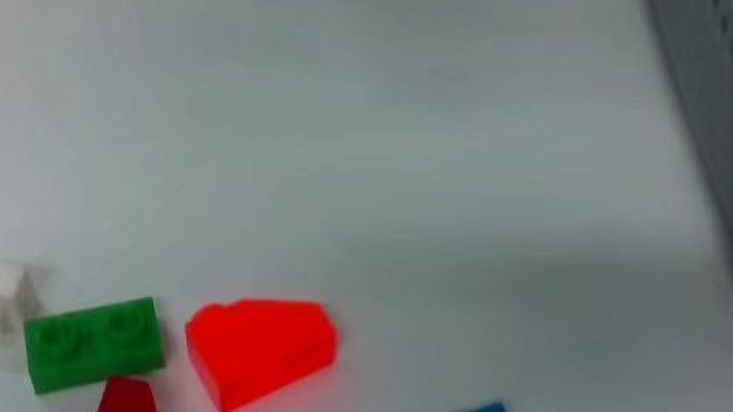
max dimension of the green block - 30 millimeters
width of the green block in scene - 17 millimeters
estimated depth of the green block - 220 millimeters
